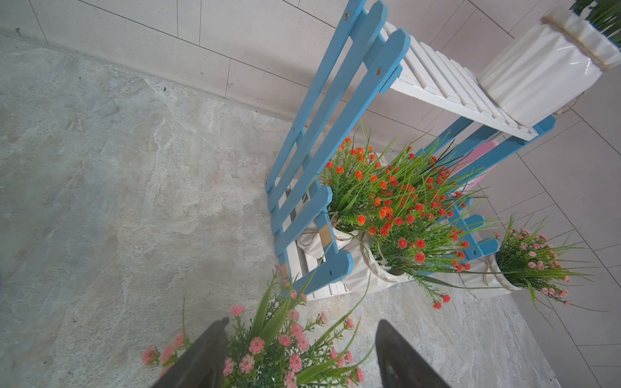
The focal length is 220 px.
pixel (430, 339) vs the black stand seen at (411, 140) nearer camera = Not in frame
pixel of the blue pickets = (389, 50)
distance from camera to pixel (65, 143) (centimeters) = 30.2
